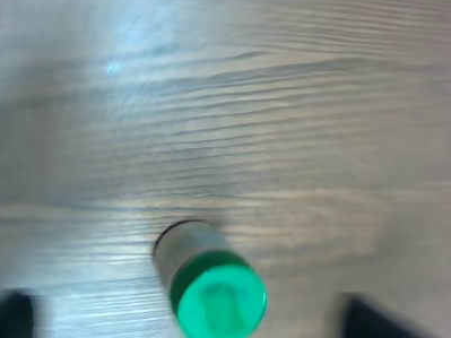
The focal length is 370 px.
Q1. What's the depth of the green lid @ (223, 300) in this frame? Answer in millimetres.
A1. 248 mm or so.

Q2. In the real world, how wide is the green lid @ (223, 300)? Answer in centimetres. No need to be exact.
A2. Close to 6 cm.

